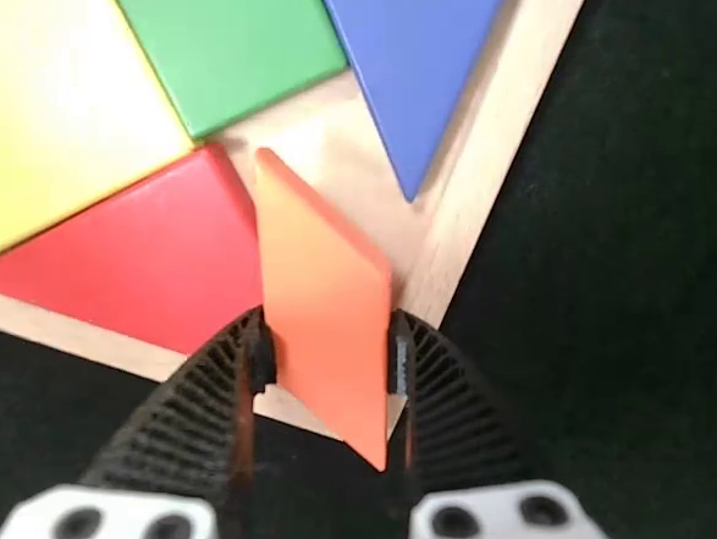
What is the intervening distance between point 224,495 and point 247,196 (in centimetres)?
6.3

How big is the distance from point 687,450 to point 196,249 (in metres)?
0.126

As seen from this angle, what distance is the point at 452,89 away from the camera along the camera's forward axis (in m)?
0.106

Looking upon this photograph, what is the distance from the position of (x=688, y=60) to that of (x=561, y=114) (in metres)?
0.025

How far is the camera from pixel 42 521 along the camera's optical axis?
73 mm

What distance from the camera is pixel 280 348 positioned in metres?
0.124

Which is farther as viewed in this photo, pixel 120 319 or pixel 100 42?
pixel 120 319

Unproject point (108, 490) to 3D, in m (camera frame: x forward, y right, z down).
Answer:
(0.080, -0.036, 0.031)

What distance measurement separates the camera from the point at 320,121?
11.4 centimetres

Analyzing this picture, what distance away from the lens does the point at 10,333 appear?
137 millimetres

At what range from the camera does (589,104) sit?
0.109 meters

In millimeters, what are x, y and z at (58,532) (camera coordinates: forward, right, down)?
(72, -39, 34)

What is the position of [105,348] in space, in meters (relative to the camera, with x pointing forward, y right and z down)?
(0.133, -0.060, 0.019)

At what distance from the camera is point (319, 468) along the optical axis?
0.146m

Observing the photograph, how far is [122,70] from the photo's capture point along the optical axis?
10.8 cm

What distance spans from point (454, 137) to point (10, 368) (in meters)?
0.123

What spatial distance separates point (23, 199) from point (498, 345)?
0.109 meters

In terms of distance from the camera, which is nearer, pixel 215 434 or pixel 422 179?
pixel 215 434

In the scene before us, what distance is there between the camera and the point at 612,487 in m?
0.142

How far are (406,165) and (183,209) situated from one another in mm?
48
